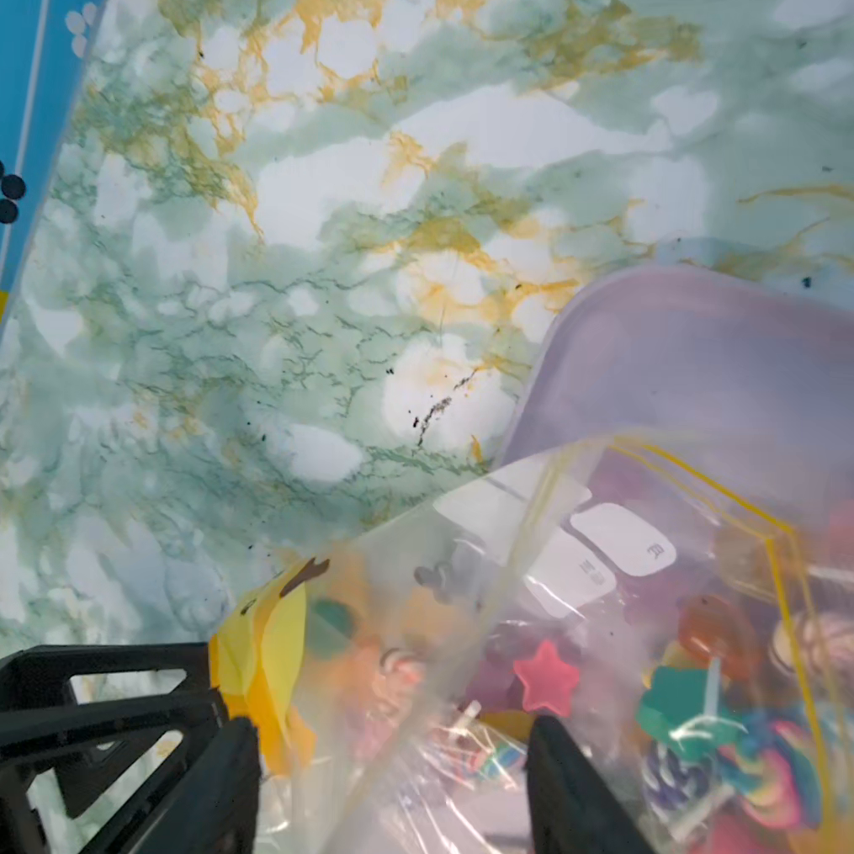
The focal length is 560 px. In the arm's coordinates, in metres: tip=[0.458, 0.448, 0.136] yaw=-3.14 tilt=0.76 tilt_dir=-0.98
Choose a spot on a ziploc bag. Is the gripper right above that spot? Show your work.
Ziploc bag: pixel (628, 587)
Where the gripper would land: (531, 631)
Error right in the image ≈ 0.031 m
Error up in the image ≈ 0.016 m
Image right, in the arm's axes = (cos(yaw), sin(yaw)) = (cos(-3.14), sin(-3.14)) = (-1.000, -0.002)
Image up, in the arm's axes = (-sin(yaw), cos(yaw)) = (0.002, -1.000)
Move = error right × image right + error up × image up = 0.031 × (-1.000, -0.002) + 0.016 × (0.002, -1.000) = (-0.031, -0.016) m
Goal = tip + move = (0.458, 0.448) + (-0.031, -0.016) = (0.427, 0.432) m
Distance to move = √((-0.031)² + (-0.016)²) = 0.035 m
Lined up (within 0.02 m)? 0.035 ≥ 0.02, so no
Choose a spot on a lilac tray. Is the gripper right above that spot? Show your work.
Lilac tray: pixel (678, 348)
Where the gripper would land: (531, 631)
Error right in the image ≈ 0.049 m
Error up in the image ≈ 0.087 m
Image right, in the arm's axes = (cos(yaw), sin(yaw)) = (cos(-3.14), sin(-3.14)) = (-1.000, -0.002)
Image up, in the arm's axes = (-sin(yaw), cos(yaw)) = (0.002, -1.000)
Move = error right × image right + error up × image up = 0.049 × (-1.000, -0.002) + 0.087 × (0.002, -1.000) = (-0.049, -0.087) m
Goal = tip + move = (0.458, 0.448) + (-0.049, -0.087) = (0.409, 0.361) m
Distance to move = √((-0.049)² + (-0.087)²) = 0.100 m
Lined up (within 0.02 m)? 0.100 ≥ 0.02, so no
